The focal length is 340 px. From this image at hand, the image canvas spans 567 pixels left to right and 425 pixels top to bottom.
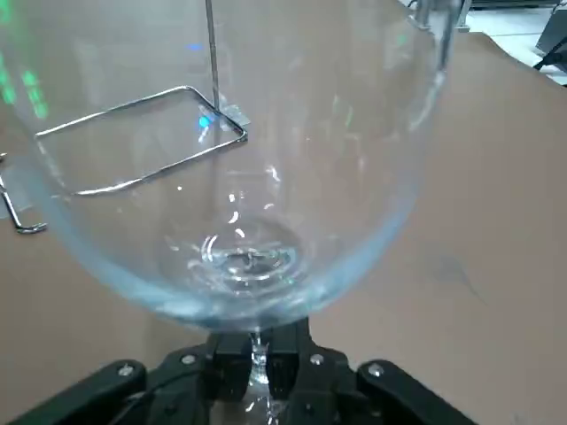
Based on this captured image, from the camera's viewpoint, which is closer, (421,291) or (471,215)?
(421,291)

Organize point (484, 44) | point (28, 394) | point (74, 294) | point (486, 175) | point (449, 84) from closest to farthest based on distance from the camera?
point (28, 394) → point (74, 294) → point (486, 175) → point (449, 84) → point (484, 44)

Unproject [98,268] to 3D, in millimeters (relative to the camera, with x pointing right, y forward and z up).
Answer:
(-121, 219, -34)

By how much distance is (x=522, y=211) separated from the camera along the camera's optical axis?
0.876ft

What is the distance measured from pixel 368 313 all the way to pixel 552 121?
0.334m

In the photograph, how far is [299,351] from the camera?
0.110m

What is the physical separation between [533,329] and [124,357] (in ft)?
0.752

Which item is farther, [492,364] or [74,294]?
[74,294]

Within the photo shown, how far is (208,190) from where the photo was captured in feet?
0.906

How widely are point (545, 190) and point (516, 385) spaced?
185mm

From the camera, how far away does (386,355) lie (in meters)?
0.184

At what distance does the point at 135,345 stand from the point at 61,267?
81 millimetres

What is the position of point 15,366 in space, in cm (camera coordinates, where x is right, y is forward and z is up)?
(-14.0, 17.6, -7.8)

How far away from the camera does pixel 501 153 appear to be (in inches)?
12.76

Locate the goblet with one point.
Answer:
[235, 169]

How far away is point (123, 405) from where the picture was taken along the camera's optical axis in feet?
0.295

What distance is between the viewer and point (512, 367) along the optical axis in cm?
18.0

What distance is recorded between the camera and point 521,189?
286mm
